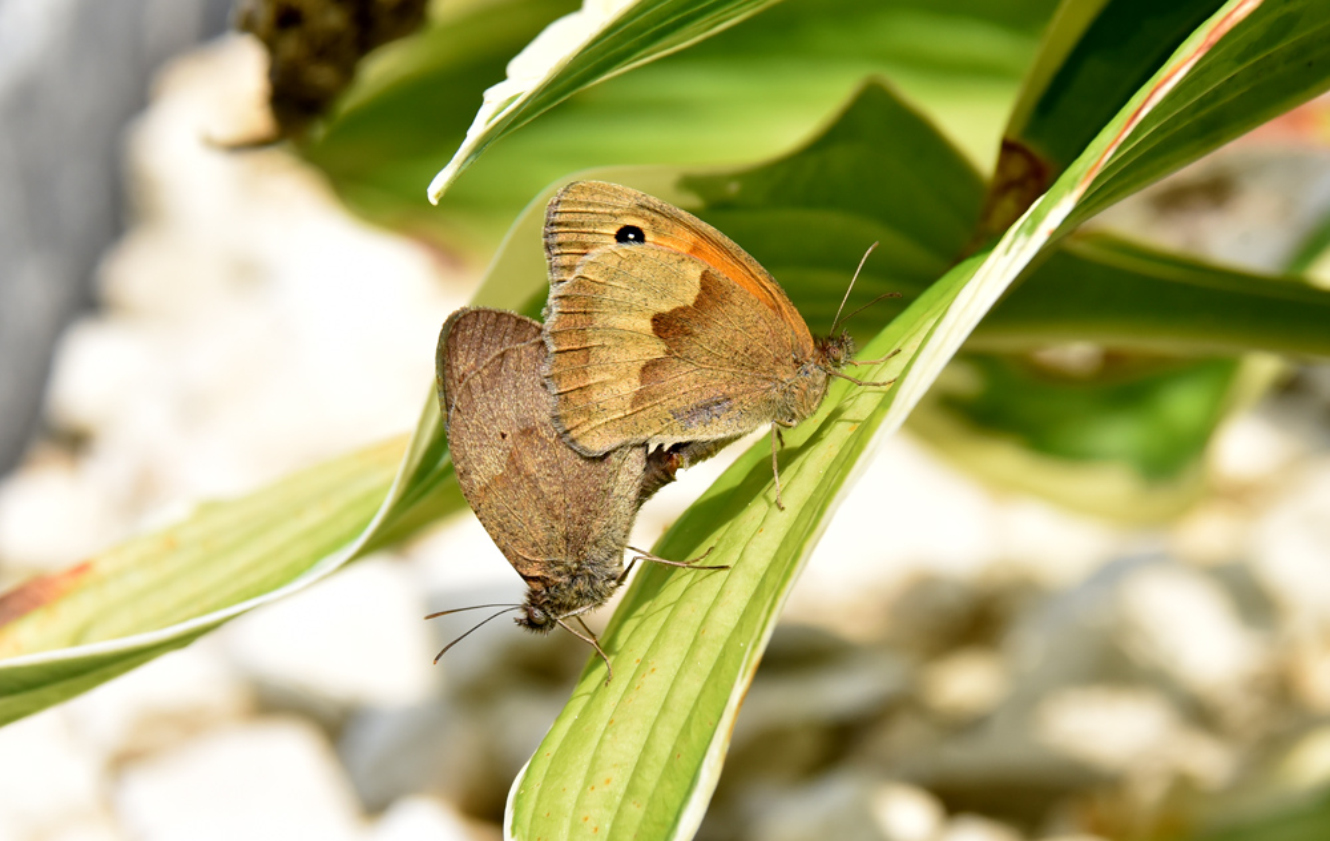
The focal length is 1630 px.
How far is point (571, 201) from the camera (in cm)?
11.8
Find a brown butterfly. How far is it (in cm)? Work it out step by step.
Position in the image: (539, 473)
Edge pixels: (459, 310), (611, 675)
Apparent size = √((611 - 459)² + (675 - 310)²) = 395 px
True size ≈ 3.1 cm
Depth = focal length · true size / apparent size = 1630 · 3.1 / 395 = 12.8 cm
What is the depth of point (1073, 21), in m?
0.12
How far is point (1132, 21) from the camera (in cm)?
11.9
